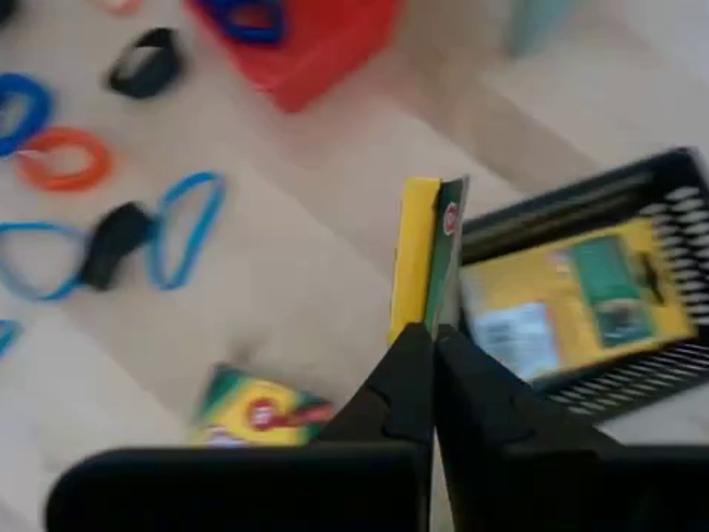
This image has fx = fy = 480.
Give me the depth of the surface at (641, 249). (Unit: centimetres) 26.1
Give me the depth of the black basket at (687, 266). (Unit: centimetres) 25.0
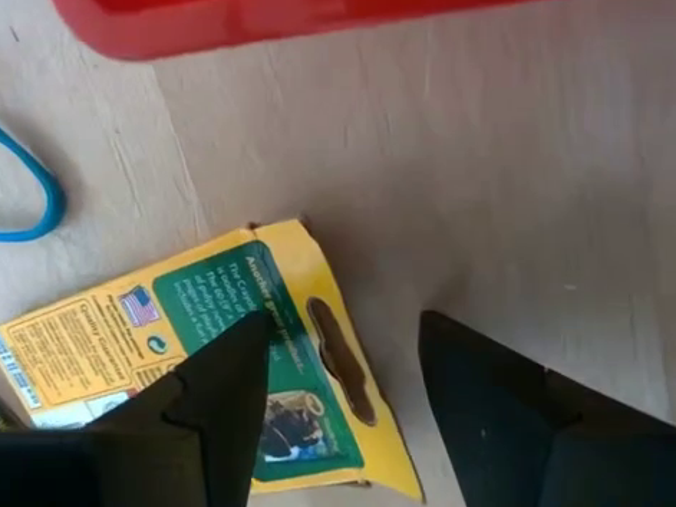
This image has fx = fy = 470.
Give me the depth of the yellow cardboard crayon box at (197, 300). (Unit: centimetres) 11.3
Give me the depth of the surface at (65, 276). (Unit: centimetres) 13.1
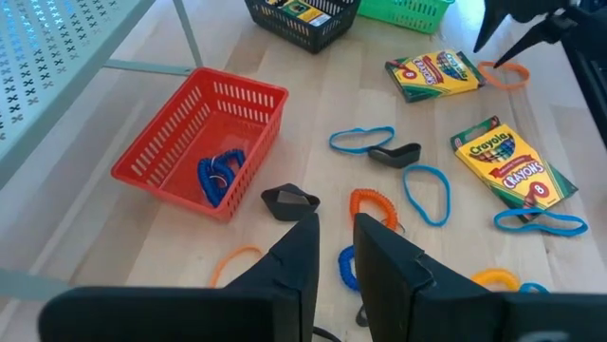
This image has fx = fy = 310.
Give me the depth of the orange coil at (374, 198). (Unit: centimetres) 30.9
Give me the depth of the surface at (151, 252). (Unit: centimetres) 28.9
